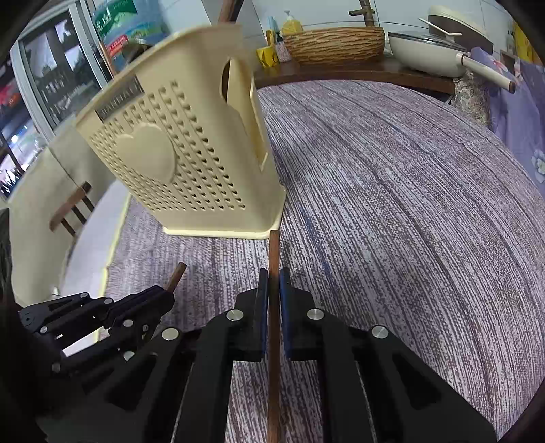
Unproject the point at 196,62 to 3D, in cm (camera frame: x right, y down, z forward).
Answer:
(-3.3, -7.0, 6.8)

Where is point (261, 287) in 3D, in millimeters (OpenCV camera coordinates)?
(-5, 33, 100)

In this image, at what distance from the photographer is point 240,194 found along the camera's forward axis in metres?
0.138

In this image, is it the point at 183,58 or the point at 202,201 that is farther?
the point at 202,201

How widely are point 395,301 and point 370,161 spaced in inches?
5.73

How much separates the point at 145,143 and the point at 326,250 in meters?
0.146

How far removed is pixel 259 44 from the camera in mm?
755

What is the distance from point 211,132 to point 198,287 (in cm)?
12.1

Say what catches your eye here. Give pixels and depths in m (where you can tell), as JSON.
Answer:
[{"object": "woven basket", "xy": [334, 44]}, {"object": "wooden chair", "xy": [72, 208]}, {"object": "round table", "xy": [409, 204], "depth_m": 0.153}, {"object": "white pan", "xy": [429, 55]}]

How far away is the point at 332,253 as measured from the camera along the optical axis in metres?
0.148

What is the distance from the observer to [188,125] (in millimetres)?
96

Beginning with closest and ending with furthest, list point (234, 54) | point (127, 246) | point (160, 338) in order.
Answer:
1. point (160, 338)
2. point (234, 54)
3. point (127, 246)

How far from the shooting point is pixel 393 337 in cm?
6.1

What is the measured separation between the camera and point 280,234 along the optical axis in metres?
0.172

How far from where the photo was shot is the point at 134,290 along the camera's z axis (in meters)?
0.173

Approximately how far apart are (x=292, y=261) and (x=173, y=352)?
110 mm

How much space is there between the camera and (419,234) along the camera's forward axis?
134 mm

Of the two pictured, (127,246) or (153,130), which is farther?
(127,246)
